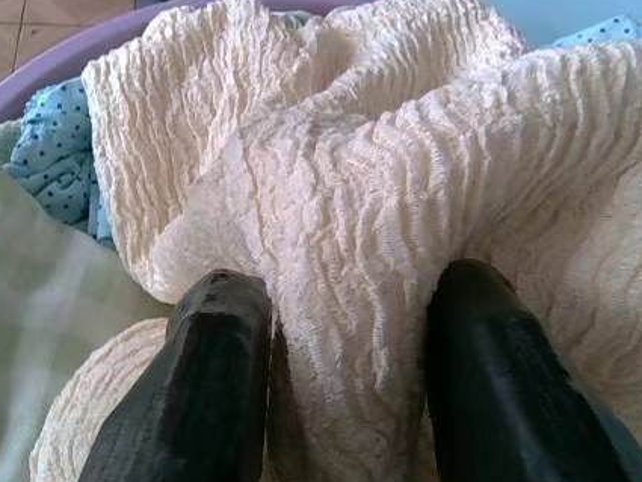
Query: Tell me which of the cream crinkled cloth near (419,182) and pixel (29,145) sits nearer to the lens. Reply in plain English.
Result: The nearer one is the cream crinkled cloth near (419,182).
Query: Is pixel (432,26) further back in the scene than pixel (426,212)?
Result: yes
Query: Which is nearer to us in this shot, pixel (80,215) or pixel (351,414)? Reply in plain English.
Result: The nearer one is pixel (351,414).
Query: closest to cam between pixel (635,292) and pixel (203,56)? Reply in plain English.
Result: It looks like pixel (635,292) is nearer.
